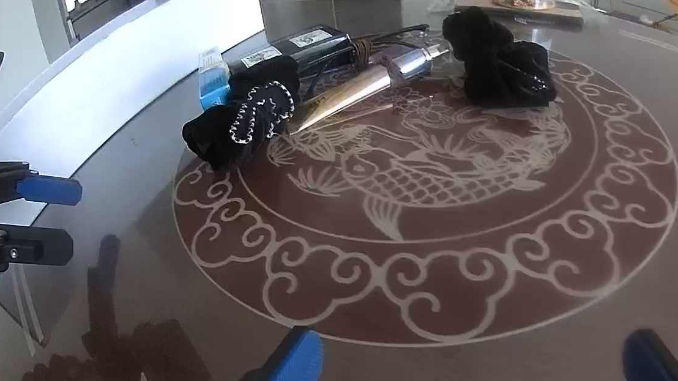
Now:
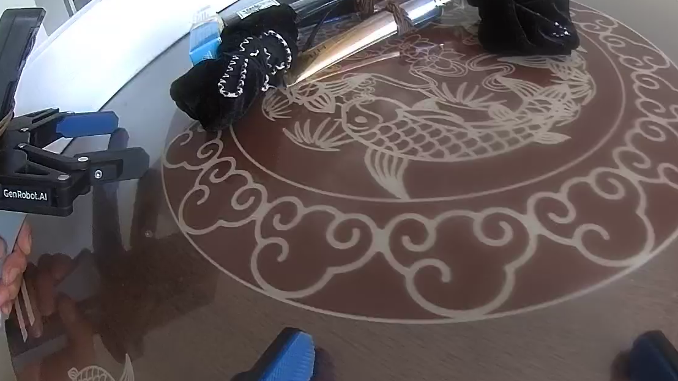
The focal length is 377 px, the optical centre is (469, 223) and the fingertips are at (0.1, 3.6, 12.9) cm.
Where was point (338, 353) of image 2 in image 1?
[342, 372]
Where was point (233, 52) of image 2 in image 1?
[241, 101]
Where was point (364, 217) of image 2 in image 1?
[364, 256]
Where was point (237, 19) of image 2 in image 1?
[243, 68]
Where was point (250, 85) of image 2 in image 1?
[258, 133]
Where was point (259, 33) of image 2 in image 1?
[264, 83]
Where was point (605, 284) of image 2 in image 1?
[575, 312]
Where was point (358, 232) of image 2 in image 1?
[358, 269]
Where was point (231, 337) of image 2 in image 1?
[244, 359]
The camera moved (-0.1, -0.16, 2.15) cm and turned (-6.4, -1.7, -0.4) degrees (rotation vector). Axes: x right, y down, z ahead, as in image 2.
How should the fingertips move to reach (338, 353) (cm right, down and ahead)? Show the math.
In image 1: (342, 372)
Lens distortion: too large to triangulate
Estimated depth ≈ 11.3 cm
Right of the camera ≈ -4.3 cm
Down from the camera ≈ 4.2 cm
Offset = (right, down, depth) − fingertips = (-4.3, 4.2, 11.3) − (0.1, 3.6, 12.9) = (-4.4, 0.6, -1.6) cm
Is that point where the fingertips would close? maybe
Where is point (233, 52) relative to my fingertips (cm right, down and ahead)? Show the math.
In image 1: (241, 101)
Lens distortion: too large to triangulate
Estimated depth ≈ 16.7 cm
Right of the camera ≈ -13.5 cm
Down from the camera ≈ -9.7 cm
Offset = (right, down, depth) − fingertips = (-13.5, -9.7, 16.7) − (0.1, 3.6, 12.9) = (-13.6, -13.3, 3.8) cm
Is that point where the fingertips would close? no
